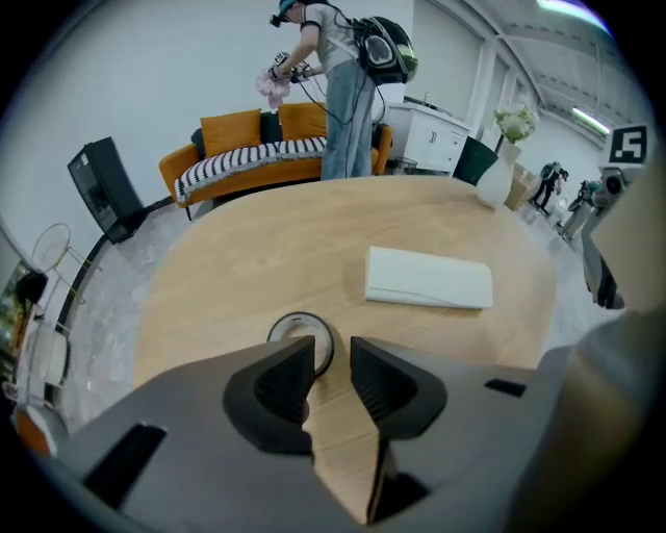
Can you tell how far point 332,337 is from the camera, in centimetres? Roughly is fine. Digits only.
13
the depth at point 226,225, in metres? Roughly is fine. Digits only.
0.23
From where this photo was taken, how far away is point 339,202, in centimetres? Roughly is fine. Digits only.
27
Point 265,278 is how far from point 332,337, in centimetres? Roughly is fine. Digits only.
10
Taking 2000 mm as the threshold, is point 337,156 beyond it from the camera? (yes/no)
No
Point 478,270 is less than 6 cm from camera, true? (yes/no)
No
